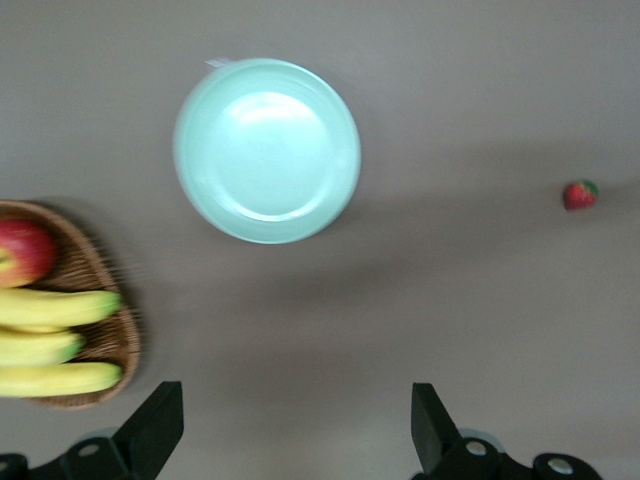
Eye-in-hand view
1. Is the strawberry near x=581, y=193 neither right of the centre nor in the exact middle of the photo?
no
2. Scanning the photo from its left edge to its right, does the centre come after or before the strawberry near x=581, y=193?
before
